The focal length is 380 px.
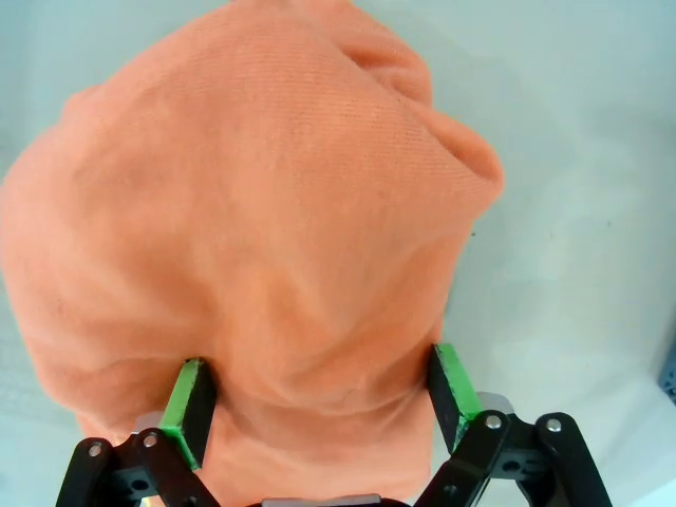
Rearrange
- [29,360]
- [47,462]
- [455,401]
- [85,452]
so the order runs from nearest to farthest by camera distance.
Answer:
[85,452]
[455,401]
[29,360]
[47,462]

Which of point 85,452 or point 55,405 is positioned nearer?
point 85,452

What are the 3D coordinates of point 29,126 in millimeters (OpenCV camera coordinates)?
(-144, -64, 129)

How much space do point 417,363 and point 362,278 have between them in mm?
51

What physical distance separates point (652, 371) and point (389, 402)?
10.26 inches

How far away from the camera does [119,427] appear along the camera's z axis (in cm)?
12.0

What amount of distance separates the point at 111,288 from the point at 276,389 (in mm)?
59

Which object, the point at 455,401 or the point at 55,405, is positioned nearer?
the point at 455,401

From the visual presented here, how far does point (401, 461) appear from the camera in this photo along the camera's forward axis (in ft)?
0.49

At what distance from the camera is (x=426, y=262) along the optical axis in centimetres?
11.2

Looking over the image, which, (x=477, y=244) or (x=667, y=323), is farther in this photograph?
(x=667, y=323)

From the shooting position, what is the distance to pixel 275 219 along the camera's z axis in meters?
0.09

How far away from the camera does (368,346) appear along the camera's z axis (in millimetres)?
117

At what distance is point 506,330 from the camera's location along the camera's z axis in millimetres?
192

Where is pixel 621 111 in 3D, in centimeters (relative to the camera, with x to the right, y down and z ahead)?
(15.1, -8.1, 15.2)

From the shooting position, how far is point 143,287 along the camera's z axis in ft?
0.33

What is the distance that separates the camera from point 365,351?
0.12m

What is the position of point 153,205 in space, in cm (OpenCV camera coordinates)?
(-4.8, -1.5, 9.1)

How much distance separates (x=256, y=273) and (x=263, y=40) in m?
0.06

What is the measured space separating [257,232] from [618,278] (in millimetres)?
213

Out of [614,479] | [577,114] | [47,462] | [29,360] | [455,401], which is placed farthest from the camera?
[614,479]

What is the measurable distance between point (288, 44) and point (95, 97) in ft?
0.17

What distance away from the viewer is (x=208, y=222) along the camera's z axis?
9.6cm
